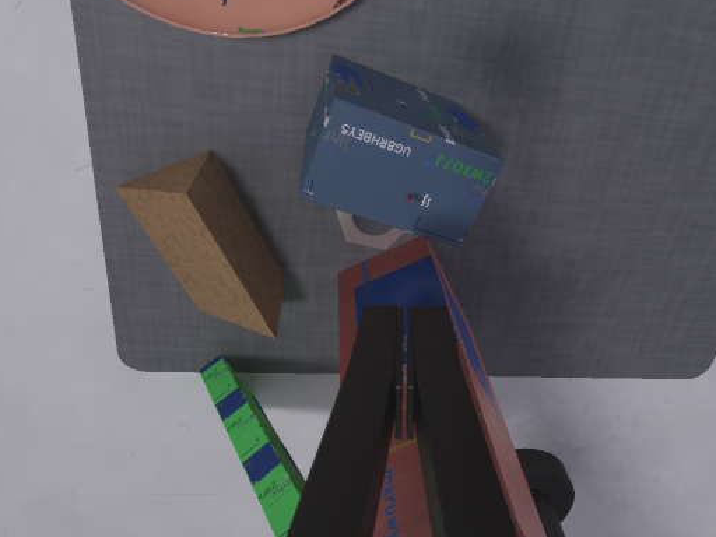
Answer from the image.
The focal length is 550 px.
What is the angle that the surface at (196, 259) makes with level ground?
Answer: 46°.
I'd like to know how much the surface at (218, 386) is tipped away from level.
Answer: 90°.
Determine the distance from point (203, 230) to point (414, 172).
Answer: 10.5 cm.
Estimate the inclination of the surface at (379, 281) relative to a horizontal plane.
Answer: 90°.
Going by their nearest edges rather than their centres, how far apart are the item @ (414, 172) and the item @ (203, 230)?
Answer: 5.0 cm.
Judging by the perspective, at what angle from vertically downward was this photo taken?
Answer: 32°.
